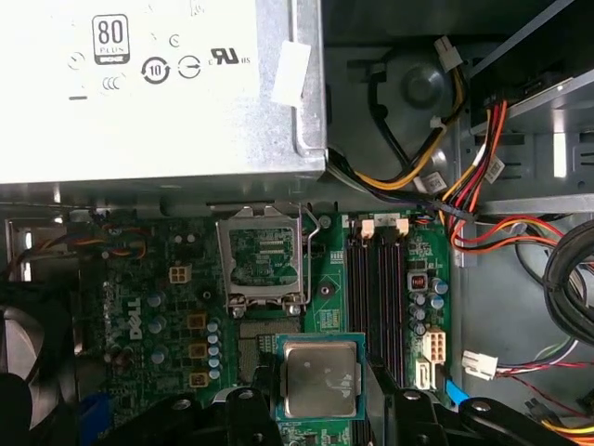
Could you figure out which of the green motherboard at (x=159, y=308) and the cpu at (x=317, y=376) is farther away? -> The green motherboard
What is the direct line distance between pixel (x=74, y=406) and the cpu at (x=317, y=376) in mm? -> 128 mm
Determine whether pixel (x=452, y=240) is positioned at a distance of less than 90 mm from the camera. -> No
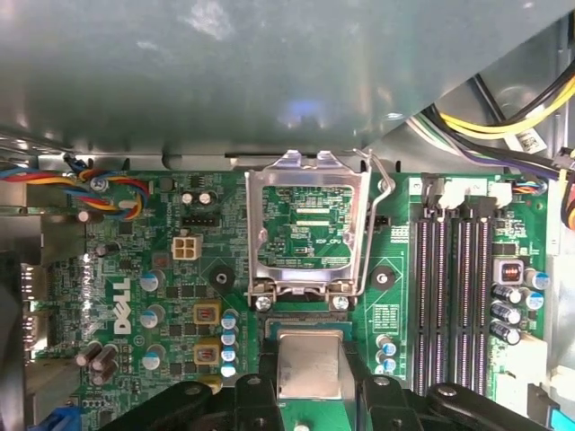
Could you figure out which of the case wall at (x=225, y=73) and pixel (x=220, y=343) is farther away? -> Pixel (x=220, y=343)
What is the direct line distance between the case wall at (x=225, y=73) and the cpu at (x=310, y=360) in mm? -> 131 mm
Determine whether the cpu at (x=310, y=360) is positioned at a distance of less than 200 mm from the camera. -> Yes
